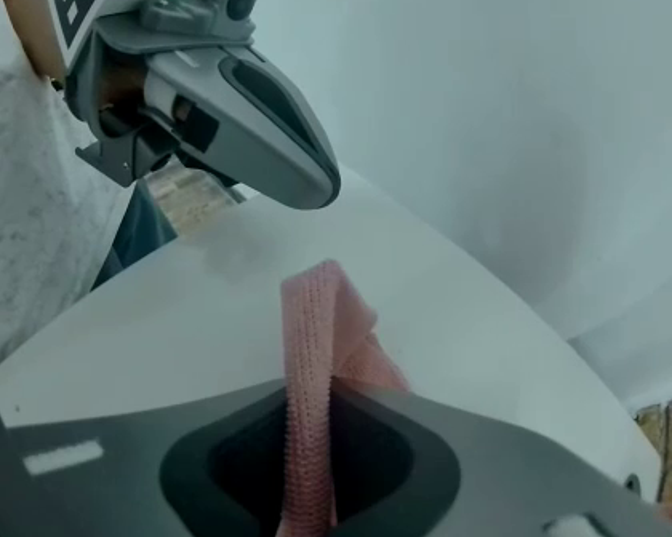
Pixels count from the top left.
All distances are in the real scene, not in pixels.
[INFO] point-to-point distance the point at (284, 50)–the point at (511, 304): 57.2 cm
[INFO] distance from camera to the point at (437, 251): 22.1 cm
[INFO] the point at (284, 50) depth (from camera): 37.7 cm
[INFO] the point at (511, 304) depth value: 20.4 cm
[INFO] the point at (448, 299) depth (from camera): 19.2 cm
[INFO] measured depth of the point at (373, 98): 33.9 cm
